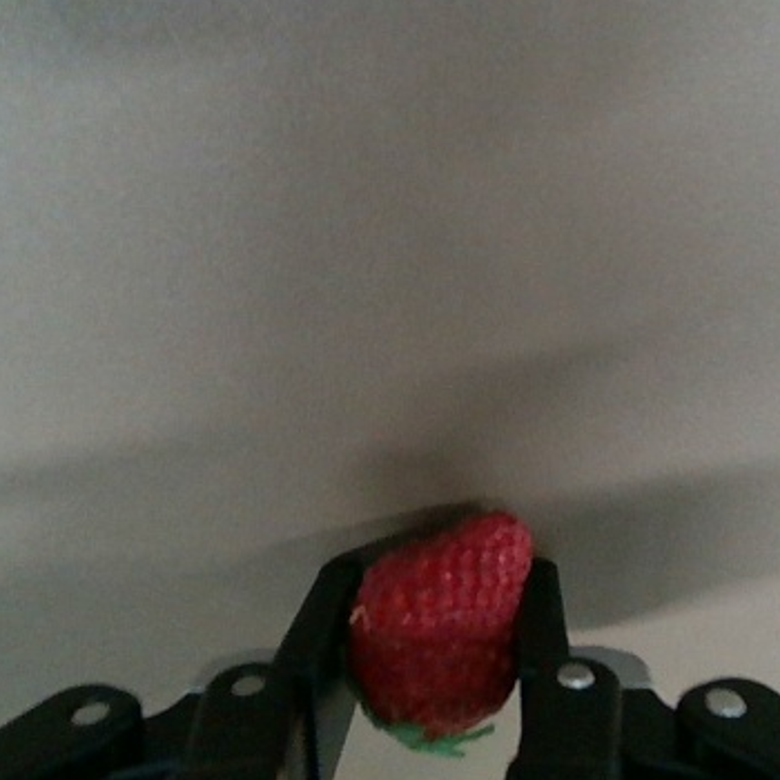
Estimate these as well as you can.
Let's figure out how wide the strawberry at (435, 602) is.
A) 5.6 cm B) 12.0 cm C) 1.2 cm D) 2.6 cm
D
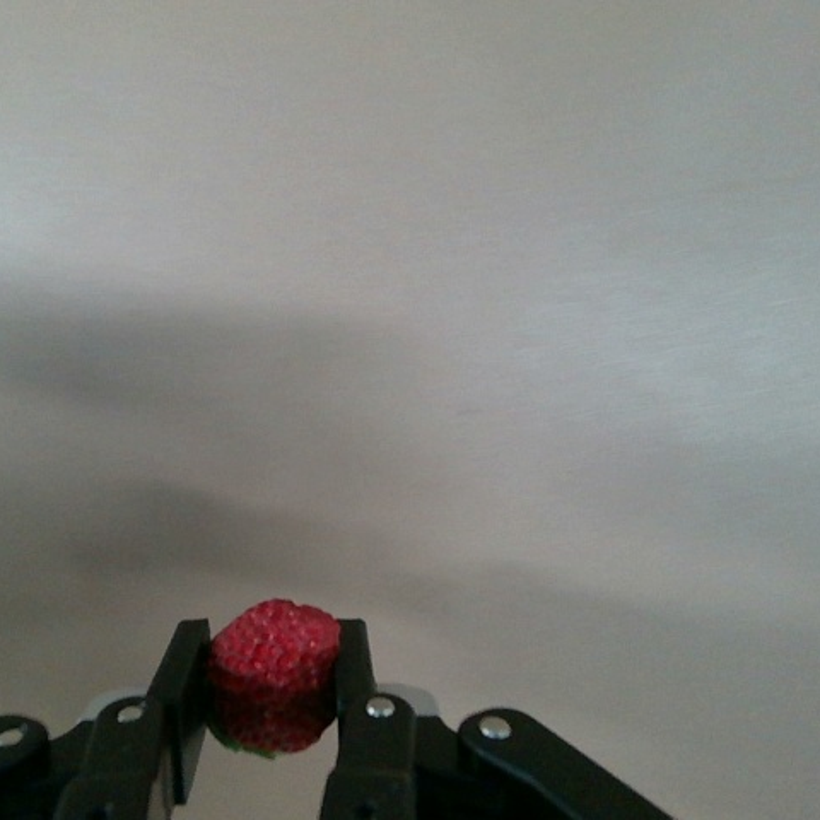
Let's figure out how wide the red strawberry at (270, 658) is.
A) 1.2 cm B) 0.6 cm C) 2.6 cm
C
